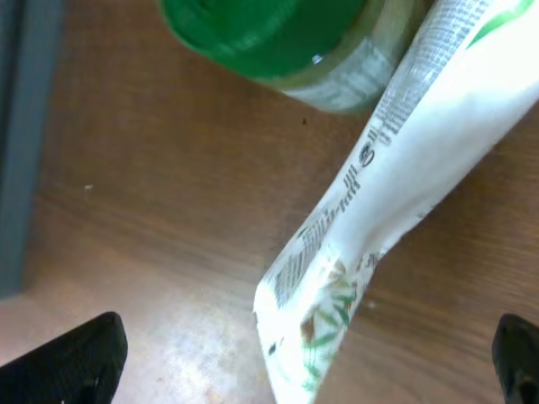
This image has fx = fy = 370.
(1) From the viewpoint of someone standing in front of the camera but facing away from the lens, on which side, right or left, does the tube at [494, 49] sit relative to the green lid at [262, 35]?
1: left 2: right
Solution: 2: right
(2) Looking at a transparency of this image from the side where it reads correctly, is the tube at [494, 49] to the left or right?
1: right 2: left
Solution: 1: right
